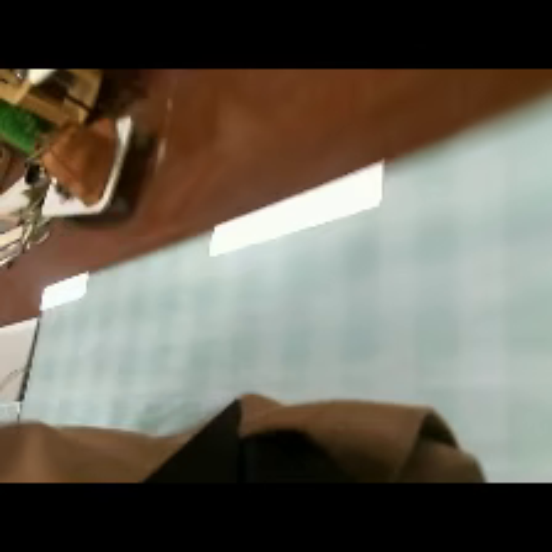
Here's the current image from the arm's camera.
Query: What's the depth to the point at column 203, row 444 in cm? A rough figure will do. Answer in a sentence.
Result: In this image, the depth of the point at column 203, row 444 is roughly 16 cm.
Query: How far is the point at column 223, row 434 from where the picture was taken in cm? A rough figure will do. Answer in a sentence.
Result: The photo places the point at column 223, row 434 at a depth of 16 cm.
